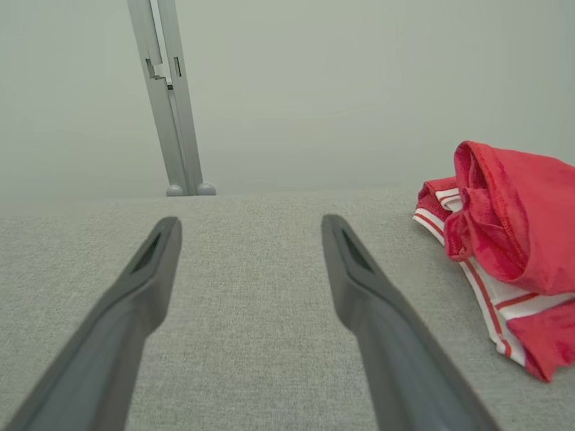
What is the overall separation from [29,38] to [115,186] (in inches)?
13.22

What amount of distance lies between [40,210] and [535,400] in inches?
20.28

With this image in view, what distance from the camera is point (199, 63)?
0.625m

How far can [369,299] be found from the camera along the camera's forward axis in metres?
0.080

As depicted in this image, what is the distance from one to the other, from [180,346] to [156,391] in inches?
1.31

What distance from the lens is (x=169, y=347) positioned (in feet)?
0.786

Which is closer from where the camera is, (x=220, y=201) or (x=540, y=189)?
(x=540, y=189)

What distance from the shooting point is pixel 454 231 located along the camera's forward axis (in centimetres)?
30.6

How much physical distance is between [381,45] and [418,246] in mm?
436

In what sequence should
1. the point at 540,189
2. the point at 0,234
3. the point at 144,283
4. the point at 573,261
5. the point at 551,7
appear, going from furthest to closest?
the point at 551,7 > the point at 0,234 > the point at 540,189 > the point at 573,261 > the point at 144,283

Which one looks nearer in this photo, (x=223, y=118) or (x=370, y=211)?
(x=370, y=211)

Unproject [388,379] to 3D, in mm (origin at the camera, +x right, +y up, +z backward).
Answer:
(18, -30, -69)

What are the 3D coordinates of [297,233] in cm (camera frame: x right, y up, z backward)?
(0.9, -1.7, -35.9)

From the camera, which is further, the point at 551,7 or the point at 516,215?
the point at 551,7

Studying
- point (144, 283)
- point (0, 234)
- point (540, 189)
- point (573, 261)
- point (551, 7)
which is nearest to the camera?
point (144, 283)

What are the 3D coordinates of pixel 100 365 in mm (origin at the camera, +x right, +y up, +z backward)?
(-34, -28, -61)

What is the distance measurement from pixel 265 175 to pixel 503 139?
0.468m

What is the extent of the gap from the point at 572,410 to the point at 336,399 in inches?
5.11

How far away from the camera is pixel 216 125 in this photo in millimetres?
690

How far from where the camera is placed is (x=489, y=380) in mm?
229

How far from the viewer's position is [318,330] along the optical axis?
0.838 ft

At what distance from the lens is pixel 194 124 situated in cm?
68.8

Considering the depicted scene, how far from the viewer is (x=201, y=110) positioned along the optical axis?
0.673 m
